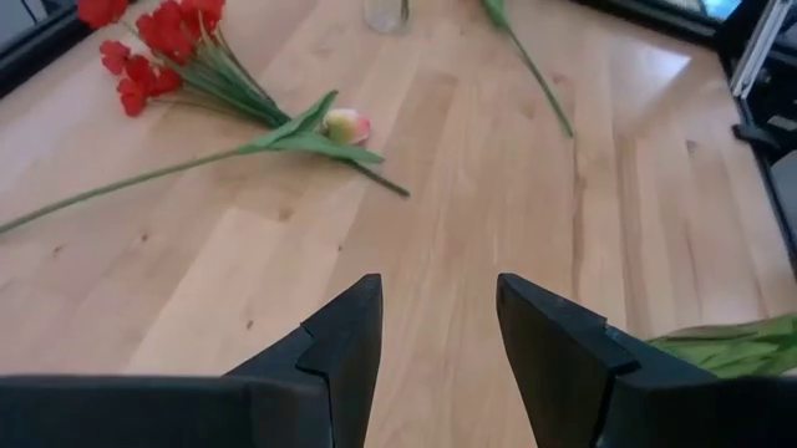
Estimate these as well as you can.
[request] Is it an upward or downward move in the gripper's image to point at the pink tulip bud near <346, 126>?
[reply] Up.
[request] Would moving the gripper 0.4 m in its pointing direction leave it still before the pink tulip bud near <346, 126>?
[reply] No.
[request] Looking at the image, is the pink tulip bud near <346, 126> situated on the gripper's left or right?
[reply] Left.
